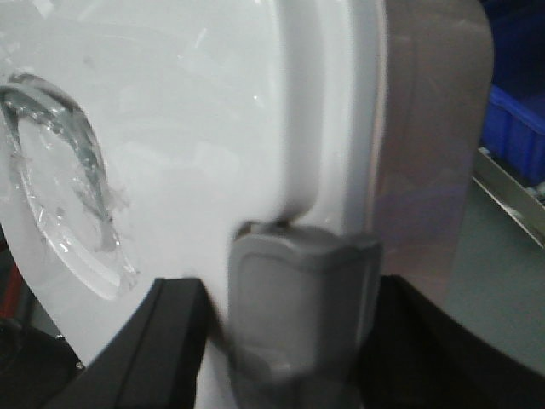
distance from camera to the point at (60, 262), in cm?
The depth is 20.7 centimeters.
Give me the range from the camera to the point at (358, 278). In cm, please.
I'd estimate 8.2 centimeters.
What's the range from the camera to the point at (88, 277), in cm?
I'd estimate 18.0 centimeters.
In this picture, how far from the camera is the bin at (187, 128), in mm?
Somewhere near 101 millimeters.
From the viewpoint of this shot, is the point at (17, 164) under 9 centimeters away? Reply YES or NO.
NO
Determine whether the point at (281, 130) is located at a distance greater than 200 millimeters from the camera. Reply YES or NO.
NO
